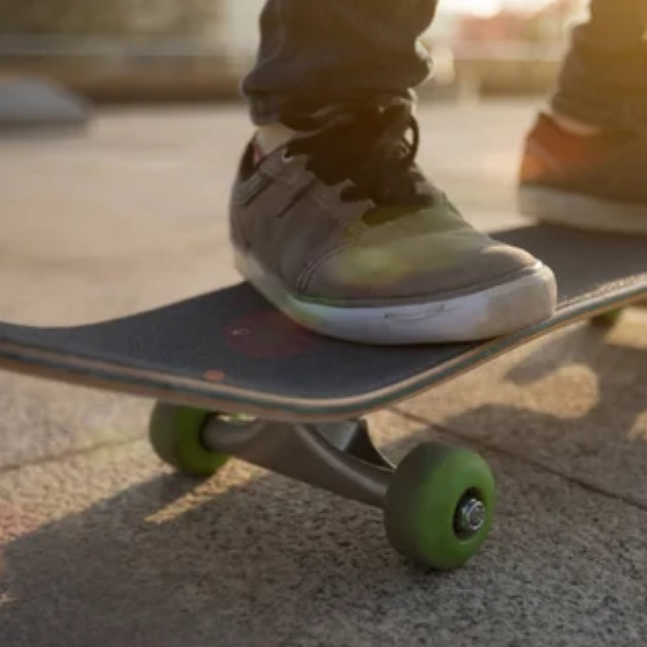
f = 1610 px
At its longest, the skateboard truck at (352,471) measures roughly 20.7 centimetres.
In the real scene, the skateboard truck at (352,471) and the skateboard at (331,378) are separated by 7.5 centimetres, point to point.
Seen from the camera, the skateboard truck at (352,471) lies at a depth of 94.3 centimetres.
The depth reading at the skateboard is 89.7 centimetres.
